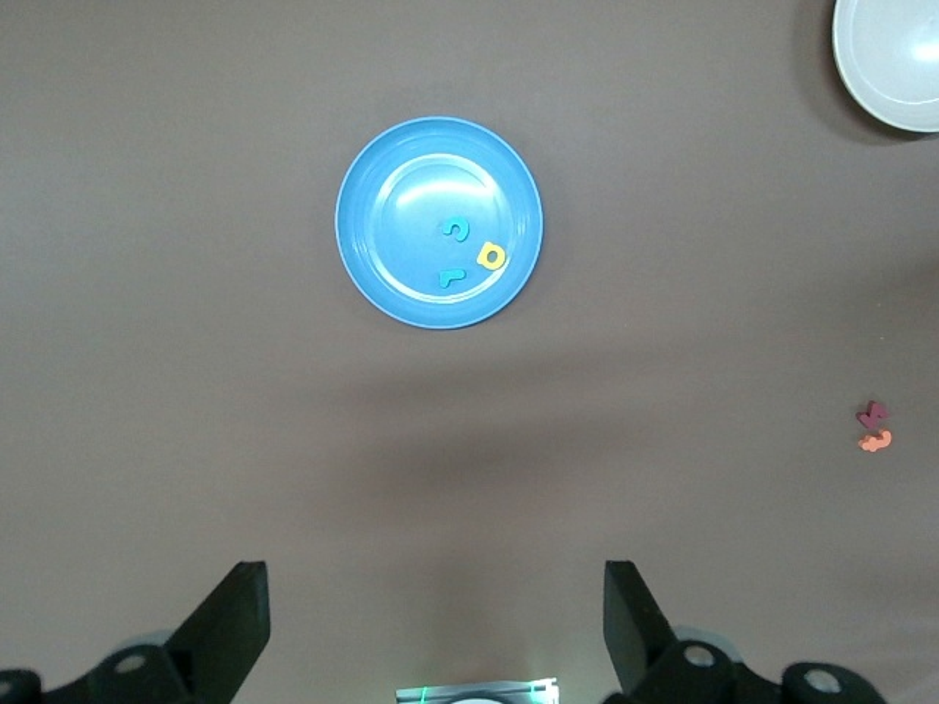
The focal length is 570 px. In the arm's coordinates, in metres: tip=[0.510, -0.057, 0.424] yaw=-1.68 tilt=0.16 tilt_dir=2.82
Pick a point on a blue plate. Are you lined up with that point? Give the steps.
Blue plate: at (437, 206)
Spot straight below the gripper: (477, 320)
Gap right in the picture ≈ -0.038 m
Gap up in the picture ≈ 0.110 m
Picture right, in the arm's axes = (cos(yaw), sin(yaw)) = (cos(-1.68), sin(-1.68)) = (-0.109, -0.994)
Picture up, in the arm's axes = (-sin(yaw), cos(yaw)) = (0.994, -0.109)
Move = gap right × picture right + gap up × picture up = -0.038 × (-0.109, -0.994) + 0.110 × (0.994, -0.109) = (0.113, 0.026) m
New position = tip + move = (0.510, -0.057) + (0.113, 0.026) = (0.623, -0.031) m
Distance to move = √(0.113² + 0.026²) = 0.116 m
Lined up (within 0.02 m)? 0.116 ≥ 0.02, so no
